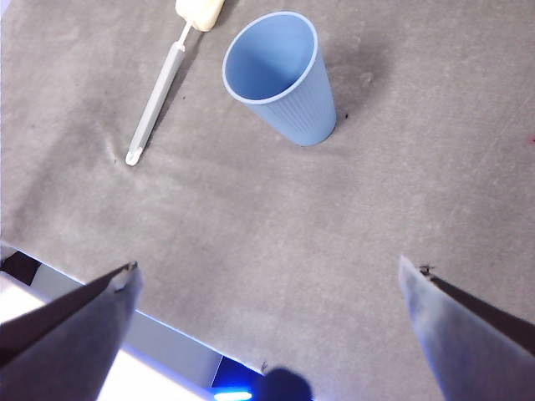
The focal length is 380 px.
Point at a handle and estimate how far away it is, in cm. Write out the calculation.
Location: (175, 56)
Endpoints: (129, 165), (180, 43)
Size in the image = √((180 - 129)² + (165 - 43)²) = 132 px
Actual size ≈ 16.7 cm
Distance = focal length × actual size / size in the image = 380 × 16.7 / 132 = 48.1 cm
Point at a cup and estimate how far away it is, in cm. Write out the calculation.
Location: (273, 67)
Endpoints: (260, 18), (291, 140)
Size in the image = √((291 - 260)² + (140 - 18)²) = 126 px
Actual size ≈ 10.8 cm
Distance = focal length × actual size / size in the image = 380 × 10.8 / 126 = 32.6 cm
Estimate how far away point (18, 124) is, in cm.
60.8
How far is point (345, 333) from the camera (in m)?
0.085
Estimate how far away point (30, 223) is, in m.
0.521
